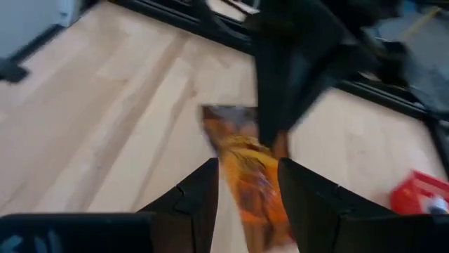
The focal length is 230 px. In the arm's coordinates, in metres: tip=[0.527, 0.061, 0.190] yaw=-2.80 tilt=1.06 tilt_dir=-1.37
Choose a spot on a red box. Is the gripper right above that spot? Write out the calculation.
Red box: pixel (419, 187)
Spot straight below the gripper: (193, 247)
Gap right in the image ≈ 0.322 m
Gap up in the image ≈ 0.089 m
Image right, in the arm's axes = (cos(yaw), sin(yaw)) = (cos(-2.80), sin(-2.80)) = (-0.942, -0.335)
Image up, in the arm's axes = (-sin(yaw), cos(yaw)) = (0.335, -0.942)
Move = gap right · image right + gap up · image up = 0.322 · (-0.942, -0.335) + 0.089 · (0.335, -0.942) = (-0.274, -0.192) m
Target = tip + move = (0.527, 0.061) + (-0.274, -0.192) = (0.253, -0.131) m
Distance to move = √((-0.274)² + (-0.192)²) = 0.335 m
Lined up (within 0.02 m)? 0.335 ≥ 0.02, so no
